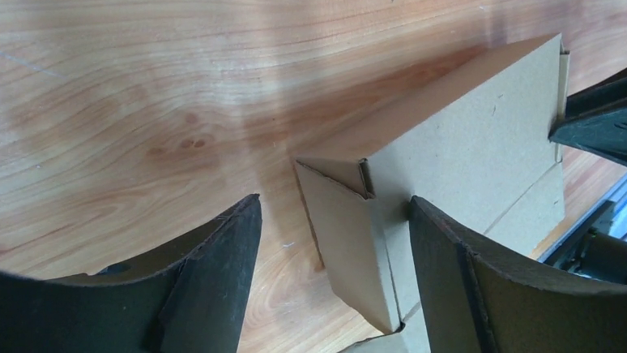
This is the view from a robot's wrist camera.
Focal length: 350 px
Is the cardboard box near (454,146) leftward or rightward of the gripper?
right
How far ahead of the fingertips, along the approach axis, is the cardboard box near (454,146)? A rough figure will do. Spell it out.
one inch
